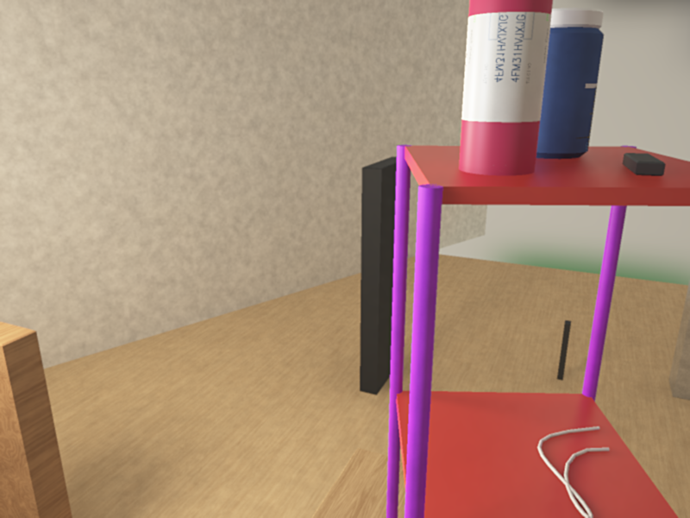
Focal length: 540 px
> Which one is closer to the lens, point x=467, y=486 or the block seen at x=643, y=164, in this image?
block seen at x=643, y=164
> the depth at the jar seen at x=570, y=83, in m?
0.481
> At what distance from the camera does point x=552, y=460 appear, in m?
0.580
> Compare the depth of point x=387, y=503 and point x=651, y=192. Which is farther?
point x=387, y=503
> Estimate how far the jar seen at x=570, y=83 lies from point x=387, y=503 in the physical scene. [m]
0.590
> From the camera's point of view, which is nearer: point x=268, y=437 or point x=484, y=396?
point x=484, y=396
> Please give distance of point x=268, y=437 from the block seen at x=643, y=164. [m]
2.377
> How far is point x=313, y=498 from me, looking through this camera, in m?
2.163
